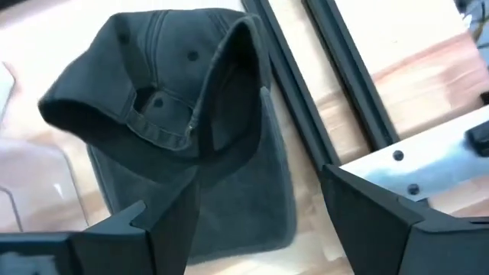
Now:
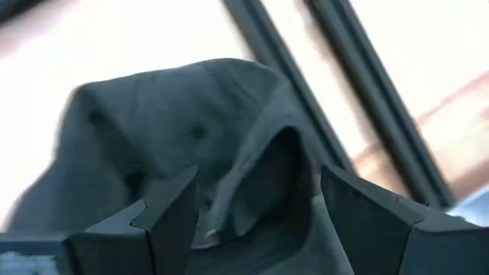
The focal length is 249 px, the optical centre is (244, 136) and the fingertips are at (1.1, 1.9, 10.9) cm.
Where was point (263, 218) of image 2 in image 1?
[235, 139]
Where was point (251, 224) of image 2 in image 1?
[226, 140]
